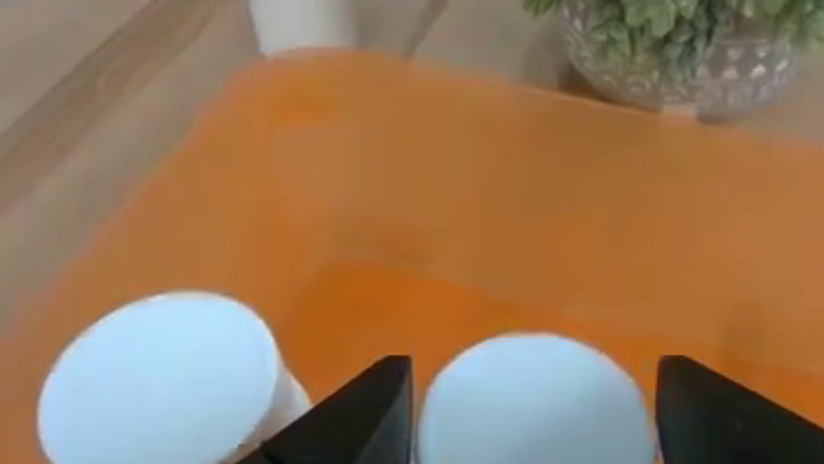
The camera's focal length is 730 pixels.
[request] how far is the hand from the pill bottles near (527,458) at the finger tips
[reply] 1.6 cm.
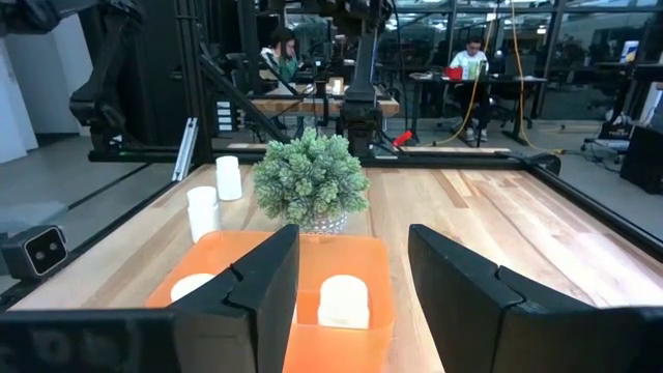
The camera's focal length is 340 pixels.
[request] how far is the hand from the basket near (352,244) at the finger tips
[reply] 23.6 cm.
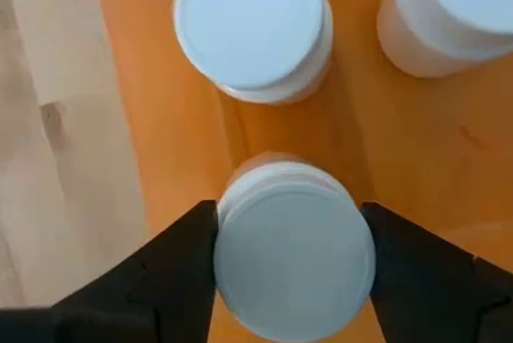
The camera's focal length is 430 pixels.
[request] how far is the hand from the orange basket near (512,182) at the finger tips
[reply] 10.8 cm.
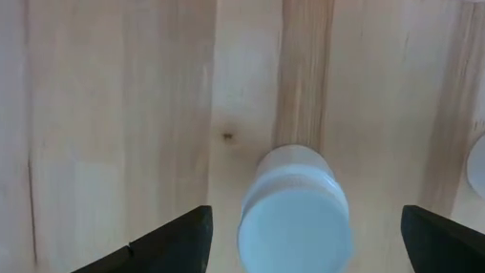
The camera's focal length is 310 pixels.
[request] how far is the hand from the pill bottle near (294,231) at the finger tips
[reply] 1.9 cm.
